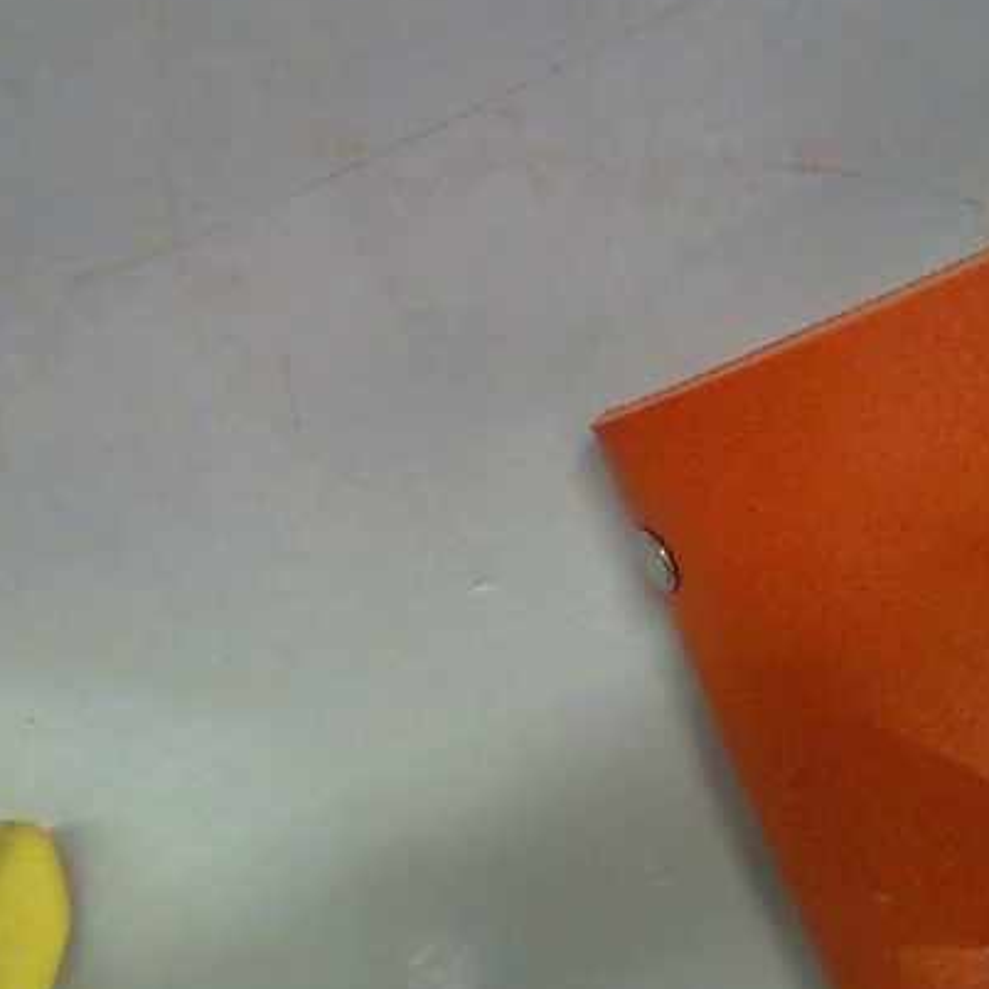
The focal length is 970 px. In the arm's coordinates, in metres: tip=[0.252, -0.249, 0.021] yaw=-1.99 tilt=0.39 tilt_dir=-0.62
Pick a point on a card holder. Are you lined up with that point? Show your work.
Card holder: at (970, 660)
Where the gripper would land: (539, 846)
Error right in the image ≈ 0.040 m
Error up in the image ≈ 0.021 m
Image right, in the arm's axes = (cos(yaw), sin(yaw)) = (cos(-1.99), sin(-1.99)) = (-0.407, -0.913)
Image up, in the arm's axes = (-sin(yaw), cos(yaw)) = (0.913, -0.407)
Move = error right · image right + error up · image up = 0.040 · (-0.407, -0.913) + 0.021 · (0.913, -0.407) = (0.003, -0.045) m
Target = tip + move = (0.252, -0.249) + (0.003, -0.045) = (0.255, -0.294) m
Length of the move = √(0.003² + (-0.045)²) = 0.045 m
Lined up (within 0.02 m)? 0.045 ≥ 0.02, so no
